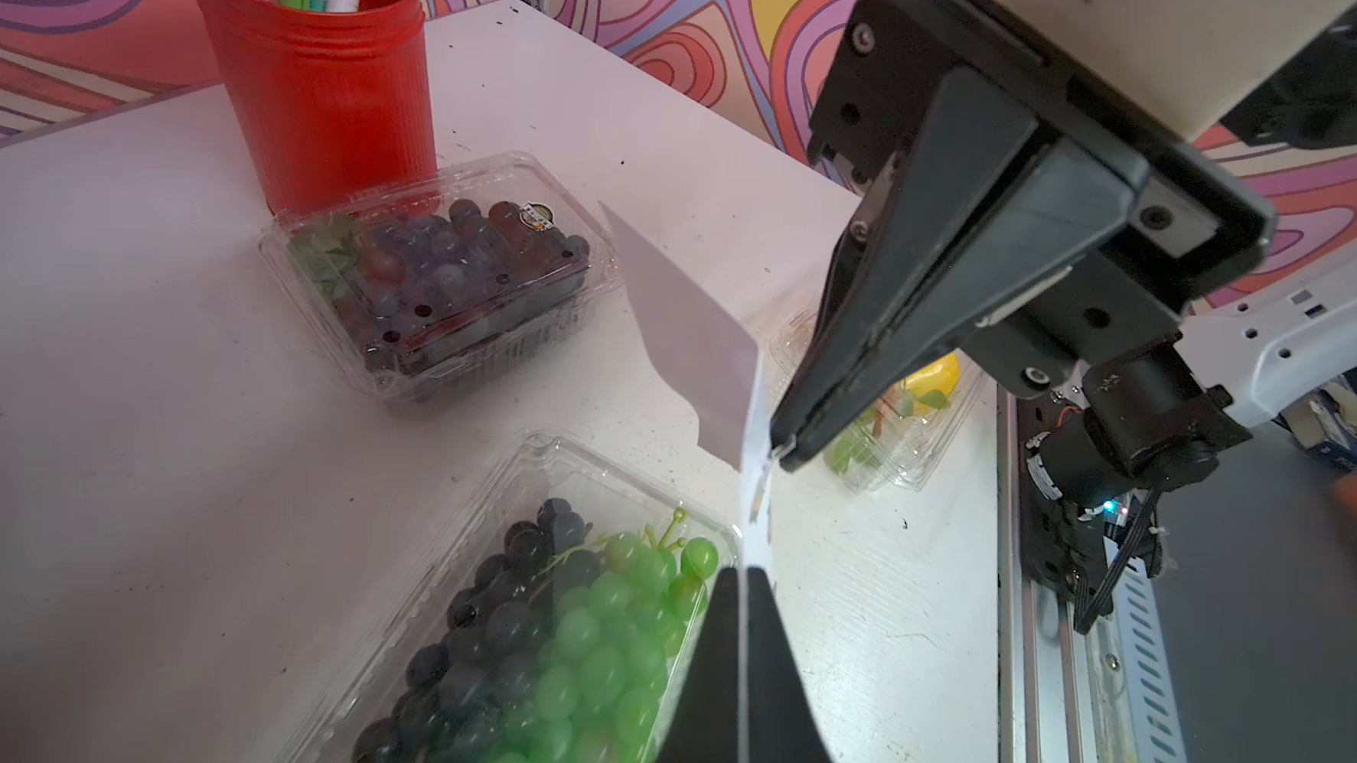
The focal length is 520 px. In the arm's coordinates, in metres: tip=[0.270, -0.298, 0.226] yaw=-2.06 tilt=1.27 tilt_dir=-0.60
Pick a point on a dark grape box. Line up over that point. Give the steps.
Dark grape box: at (523, 666)
Going straight down, the gripper lands at: (605, 733)
Gap right in the picture ≈ -0.037 m
Gap up in the picture ≈ 0.020 m
Picture right, in the arm's axes = (cos(yaw), sin(yaw)) = (cos(-2.06), sin(-2.06)) = (-0.470, -0.883)
Picture up, in the arm's axes = (-sin(yaw), cos(yaw)) = (0.883, -0.470)
Move = gap right × picture right + gap up × picture up = -0.037 × (-0.470, -0.883) + 0.020 × (0.883, -0.470) = (0.035, 0.023) m
Goal = tip + move = (0.270, -0.298) + (0.035, 0.023) = (0.305, -0.275) m
Length of the move = √(0.035² + 0.023²) = 0.042 m
Already lined up (within 0.02 m)? 0.042 ≥ 0.02, so no
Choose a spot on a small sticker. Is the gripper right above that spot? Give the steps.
Small sticker: at (533, 213)
Going straight down, the gripper lands at: (605, 733)
Gap right in the picture ≈ -0.097 m
Gap up in the picture ≈ 0.253 m
Picture right, in the arm's axes = (cos(yaw), sin(yaw)) = (cos(-2.06), sin(-2.06)) = (-0.470, -0.883)
Picture up, in the arm's axes = (-sin(yaw), cos(yaw)) = (0.883, -0.470)
Move = gap right × picture right + gap up × picture up = -0.097 × (-0.470, -0.883) + 0.253 × (0.883, -0.470) = (0.269, -0.033) m
Goal = tip + move = (0.270, -0.298) + (0.269, -0.033) = (0.539, -0.331) m
Length of the move = √(0.269² + (-0.033)²) = 0.271 m
Lined up (within 0.02 m)? 0.271 ≥ 0.02, so no
